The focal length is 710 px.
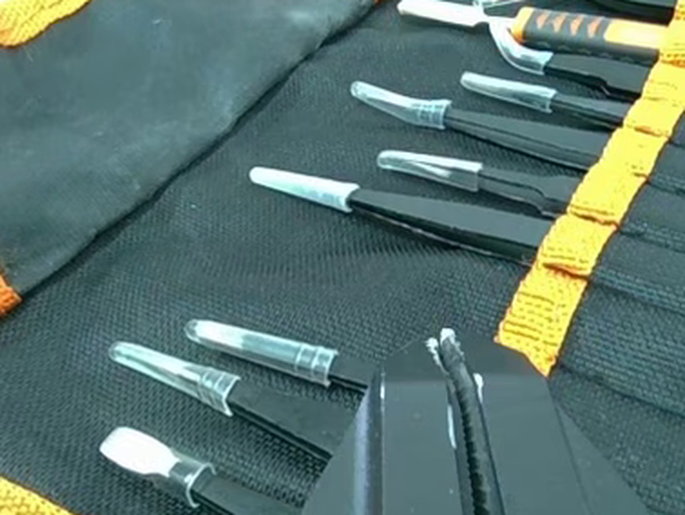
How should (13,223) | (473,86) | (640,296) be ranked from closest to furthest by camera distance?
(640,296)
(13,223)
(473,86)

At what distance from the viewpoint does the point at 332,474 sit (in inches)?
2.76

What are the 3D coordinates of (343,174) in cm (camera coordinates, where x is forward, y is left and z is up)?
(15.5, 0.0, 1.7)

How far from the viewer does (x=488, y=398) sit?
0.249 feet

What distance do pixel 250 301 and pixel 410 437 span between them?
0.06m

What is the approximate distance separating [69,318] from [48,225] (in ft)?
0.06

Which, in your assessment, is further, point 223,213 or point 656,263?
point 223,213

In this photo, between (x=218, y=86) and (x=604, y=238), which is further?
(x=218, y=86)

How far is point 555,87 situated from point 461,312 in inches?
2.86

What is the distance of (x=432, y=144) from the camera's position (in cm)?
15.7

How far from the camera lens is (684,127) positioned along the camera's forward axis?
14.3cm

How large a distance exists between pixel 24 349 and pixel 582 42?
0.14 meters

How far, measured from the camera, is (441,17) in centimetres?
19.2

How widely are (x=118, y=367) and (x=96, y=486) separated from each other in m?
0.02

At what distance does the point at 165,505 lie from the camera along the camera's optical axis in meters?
0.10

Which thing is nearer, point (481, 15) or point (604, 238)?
point (604, 238)

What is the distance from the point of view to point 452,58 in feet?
0.59

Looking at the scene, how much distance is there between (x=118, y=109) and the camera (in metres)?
0.16

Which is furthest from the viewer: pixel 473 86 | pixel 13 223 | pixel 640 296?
pixel 473 86

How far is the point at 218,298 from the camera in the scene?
0.13 meters

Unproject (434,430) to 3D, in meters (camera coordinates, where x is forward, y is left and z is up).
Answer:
(0.070, -0.009, -0.017)

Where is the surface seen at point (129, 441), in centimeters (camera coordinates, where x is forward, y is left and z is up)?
(11.2, 3.3, -2.9)

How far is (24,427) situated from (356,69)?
11.3 cm
